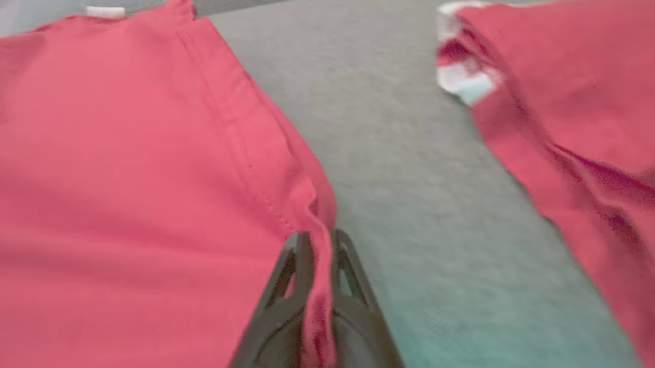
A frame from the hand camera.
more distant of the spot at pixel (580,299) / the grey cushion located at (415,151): grey cushion located at (415,151)
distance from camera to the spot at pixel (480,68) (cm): 16.0
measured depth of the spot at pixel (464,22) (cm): 16.5
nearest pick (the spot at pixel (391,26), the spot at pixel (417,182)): spot at pixel (417,182)
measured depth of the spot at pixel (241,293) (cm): 11.0
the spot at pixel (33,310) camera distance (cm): 11.4
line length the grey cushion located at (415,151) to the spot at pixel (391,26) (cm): 10.5
